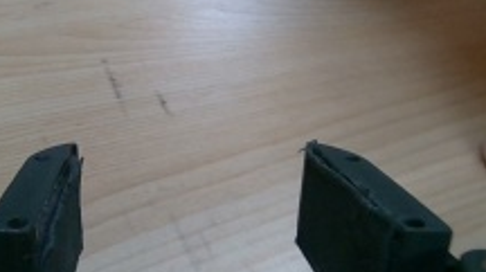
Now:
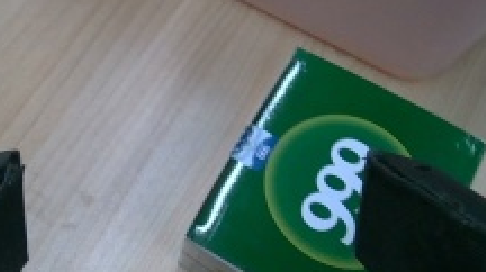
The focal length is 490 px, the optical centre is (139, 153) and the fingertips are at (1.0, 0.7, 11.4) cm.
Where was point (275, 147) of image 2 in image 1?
out of view
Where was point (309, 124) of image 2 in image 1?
out of view
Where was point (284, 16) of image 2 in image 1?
out of view
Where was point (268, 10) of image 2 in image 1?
out of view
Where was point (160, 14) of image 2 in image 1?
[415, 158]
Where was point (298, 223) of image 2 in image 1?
out of view
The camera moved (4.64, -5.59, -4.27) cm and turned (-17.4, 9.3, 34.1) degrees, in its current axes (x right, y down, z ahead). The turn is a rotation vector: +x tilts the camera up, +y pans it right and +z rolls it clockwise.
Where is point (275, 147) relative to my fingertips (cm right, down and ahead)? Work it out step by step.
In image 1: out of view, so can't triangulate
Estimated depth ≈ 17.5 cm
Right of the camera = (x - centre x) × depth / focal length = (275 - 139) × 17.5 / 490 = 4.9 cm
Down from the camera = (y - centre y) × depth / focal length = (147 - 153) × 17.5 / 490 = -0.2 cm
From the fingertips = (right, down, depth) - fingertips = (4.9, -0.2, 17.5) - (1.0, 0.7, 11.4) = (3.9, -0.9, 6.1) cm
Is that point where the fingertips would close? no
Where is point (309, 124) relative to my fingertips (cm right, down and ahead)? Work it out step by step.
In image 1: out of view, so can't triangulate
Estimated depth ≈ 17.7 cm
Right of the camera = (x - centre x) × depth / focal length = (309 - 139) × 17.7 / 490 = 6.1 cm
Down from the camera = (y - centre y) × depth / focal length = (124 - 153) × 17.7 / 490 = -1.0 cm
From the fingertips = (right, down, depth) - fingertips = (6.1, -1.0, 17.7) - (1.0, 0.7, 11.4) = (5.1, -1.7, 6.3) cm
Is that point where the fingertips would close? no
